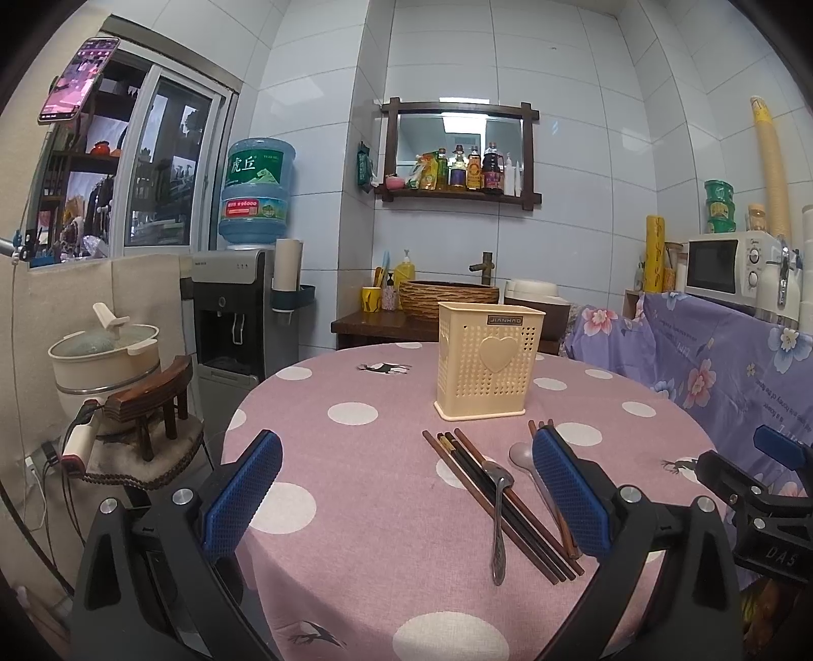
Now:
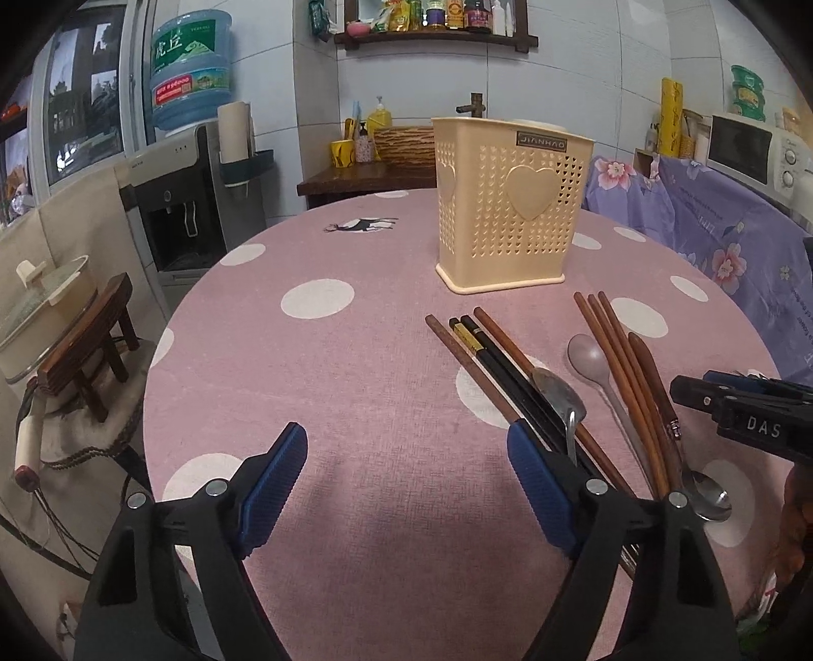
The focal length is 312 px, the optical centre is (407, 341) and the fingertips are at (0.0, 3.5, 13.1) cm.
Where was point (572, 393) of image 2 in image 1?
[508, 474]
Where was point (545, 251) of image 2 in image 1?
[508, 393]
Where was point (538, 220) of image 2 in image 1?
[502, 372]
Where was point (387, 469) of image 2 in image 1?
[390, 500]
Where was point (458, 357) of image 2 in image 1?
[439, 454]
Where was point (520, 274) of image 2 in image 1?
[489, 409]
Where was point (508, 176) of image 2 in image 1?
[481, 344]
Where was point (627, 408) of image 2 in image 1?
[544, 482]
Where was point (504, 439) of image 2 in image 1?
[460, 493]
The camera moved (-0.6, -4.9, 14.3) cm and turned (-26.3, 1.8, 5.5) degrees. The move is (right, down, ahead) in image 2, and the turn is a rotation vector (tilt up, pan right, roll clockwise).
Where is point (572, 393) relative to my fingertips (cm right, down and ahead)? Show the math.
In image 1: (508, 474)
Lens distortion: too large to triangulate
Depth by eye ≈ 17.6 cm
Right of the camera ≈ 10.5 cm
Down from the camera ≈ 3.3 cm
From the fingertips = (right, down, depth) - fingertips = (10.5, 3.3, 17.6) - (0.0, 3.5, 13.1) = (10.5, -0.2, 4.5) cm
Between the fingers? no
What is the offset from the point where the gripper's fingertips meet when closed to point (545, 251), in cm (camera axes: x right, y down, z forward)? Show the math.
In image 1: (508, 393)
Lens distortion: too large to triangulate
Depth by eye ≈ 27.3 cm
Right of the camera ≈ 13.4 cm
Down from the camera ≈ -8.7 cm
From the fingertips = (right, down, depth) - fingertips = (13.4, -8.7, 27.3) - (0.0, 3.5, 13.1) = (13.4, -12.2, 14.2) cm
Between the fingers? no
